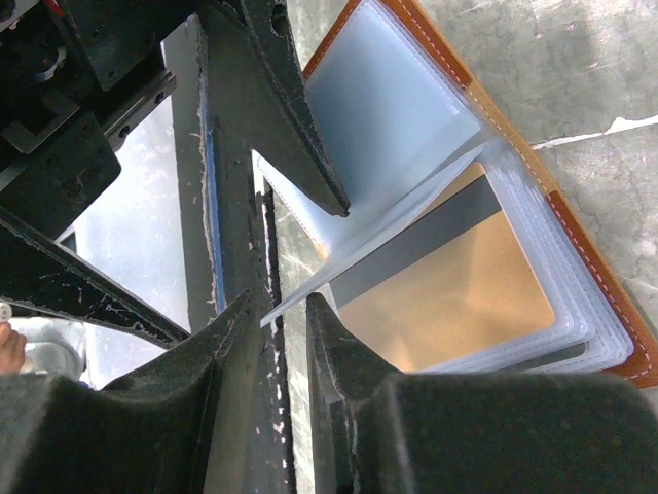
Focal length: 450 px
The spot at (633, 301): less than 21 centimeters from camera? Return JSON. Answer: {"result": true}
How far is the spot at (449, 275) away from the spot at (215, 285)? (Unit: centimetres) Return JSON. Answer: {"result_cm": 19.8}
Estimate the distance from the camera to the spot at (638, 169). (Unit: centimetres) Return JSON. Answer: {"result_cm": 12.3}
